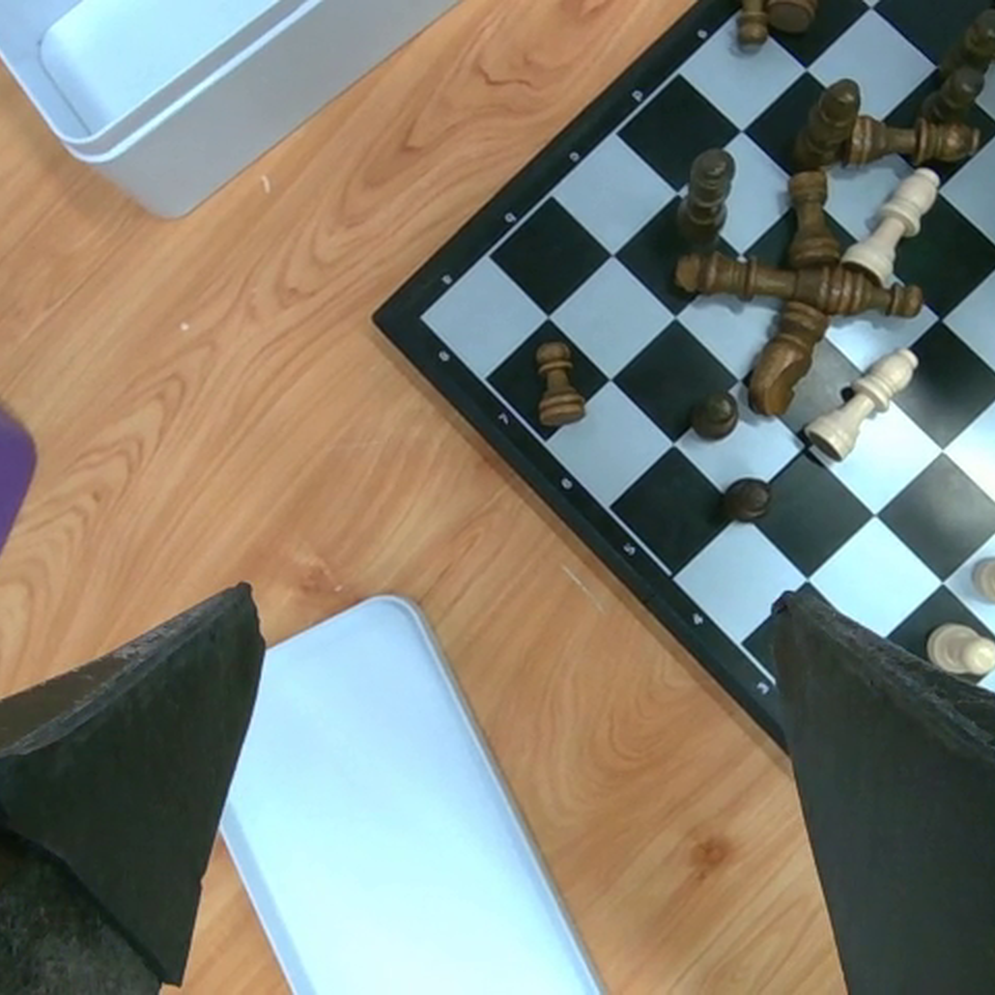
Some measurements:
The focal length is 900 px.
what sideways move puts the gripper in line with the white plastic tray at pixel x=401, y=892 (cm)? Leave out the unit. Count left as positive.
4.3
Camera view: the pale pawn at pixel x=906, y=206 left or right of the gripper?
right
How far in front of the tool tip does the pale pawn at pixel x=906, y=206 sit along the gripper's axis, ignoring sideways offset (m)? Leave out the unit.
0.184
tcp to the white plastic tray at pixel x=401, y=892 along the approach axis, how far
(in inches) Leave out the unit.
0.6
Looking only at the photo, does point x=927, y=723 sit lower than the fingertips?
yes
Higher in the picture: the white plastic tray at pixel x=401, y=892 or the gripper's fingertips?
the gripper's fingertips
